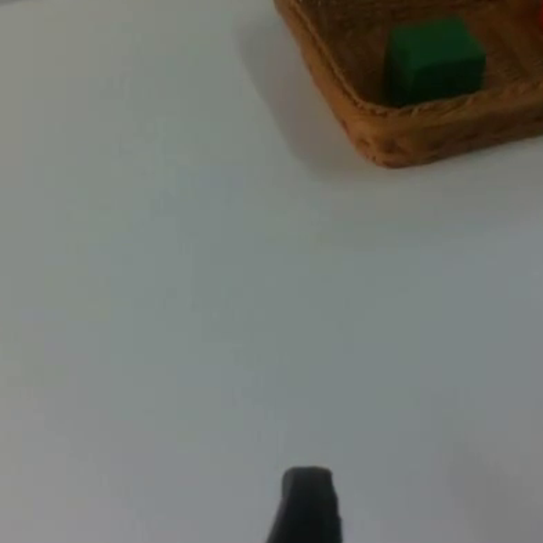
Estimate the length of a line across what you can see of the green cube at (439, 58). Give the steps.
Physical size ~ 6.7 cm
Edge pixels: (384, 68), (484, 51)
Apparent size = sqrt((484 - 384)**2 + (68 - 51)**2) = 101 px
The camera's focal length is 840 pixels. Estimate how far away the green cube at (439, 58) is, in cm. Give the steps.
Distance = focal length * physical size / apparent size = 840 * 6.7 / 101 = 55.7 cm
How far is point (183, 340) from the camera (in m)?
0.49
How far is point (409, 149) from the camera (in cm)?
55.5
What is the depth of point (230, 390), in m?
0.46
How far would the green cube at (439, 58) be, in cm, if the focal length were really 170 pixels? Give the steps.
Distance = focal length * physical size / apparent size = 170 * 6.7 / 101 = 11.3 cm
